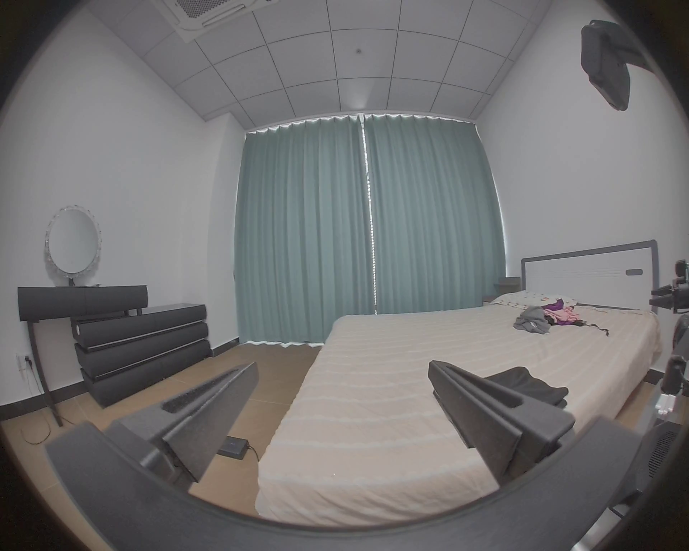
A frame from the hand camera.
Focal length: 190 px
The z-distance from the camera to the spot at <181, 205> is 1.53 m.
The z-distance from the camera to the spot at <411, 188> is 1.93 m.
The z-distance from the camera to the spot at <310, 275> is 2.01 m.
The z-distance from the camera to the spot at <209, 130> is 1.64 m.
The z-distance from the camera to the spot at <471, 165> is 1.87 m.
The z-distance from the camera to the spot at <362, 226> is 1.96 m.
Seen from the camera, the spot at <329, 127> lies at a depth of 2.00 m.
Measured point to point, the spot at <471, 165> and the spot at <411, 188> are 0.96 m apart.
